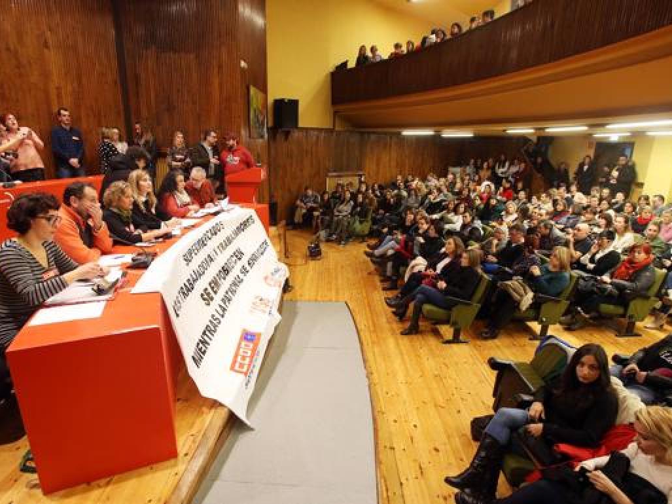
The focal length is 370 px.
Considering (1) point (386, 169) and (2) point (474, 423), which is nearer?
(2) point (474, 423)

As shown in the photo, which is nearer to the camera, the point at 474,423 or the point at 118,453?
the point at 118,453

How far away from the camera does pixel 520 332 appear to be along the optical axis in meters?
4.54

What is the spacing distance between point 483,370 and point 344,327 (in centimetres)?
147

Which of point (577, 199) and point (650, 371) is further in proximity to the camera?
point (577, 199)

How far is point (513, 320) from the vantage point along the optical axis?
14.5 ft

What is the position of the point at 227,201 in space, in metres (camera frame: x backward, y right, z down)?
(-4.60, -1.34, -0.62)

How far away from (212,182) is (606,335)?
5.67 meters

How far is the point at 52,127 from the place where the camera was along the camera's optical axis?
5.25 m

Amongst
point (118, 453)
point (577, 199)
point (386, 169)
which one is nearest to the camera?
point (118, 453)

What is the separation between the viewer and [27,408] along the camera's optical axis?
1.40m

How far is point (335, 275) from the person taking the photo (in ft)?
20.6

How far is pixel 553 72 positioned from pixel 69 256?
5642 mm

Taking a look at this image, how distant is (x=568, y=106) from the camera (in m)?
5.95

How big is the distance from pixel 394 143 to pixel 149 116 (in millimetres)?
7622

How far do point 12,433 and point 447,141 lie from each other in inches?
526

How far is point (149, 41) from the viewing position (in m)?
6.45

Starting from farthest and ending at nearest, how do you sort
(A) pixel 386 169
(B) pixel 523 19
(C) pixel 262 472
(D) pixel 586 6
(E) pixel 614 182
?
(A) pixel 386 169
(E) pixel 614 182
(B) pixel 523 19
(D) pixel 586 6
(C) pixel 262 472

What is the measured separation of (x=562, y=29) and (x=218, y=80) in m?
5.28

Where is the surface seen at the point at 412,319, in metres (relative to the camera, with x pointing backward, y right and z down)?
(-4.42, 0.90, 0.79)

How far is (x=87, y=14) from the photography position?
5.67 metres

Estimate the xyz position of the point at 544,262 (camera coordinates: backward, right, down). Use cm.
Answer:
(-470, 262, 13)

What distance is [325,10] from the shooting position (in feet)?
33.3
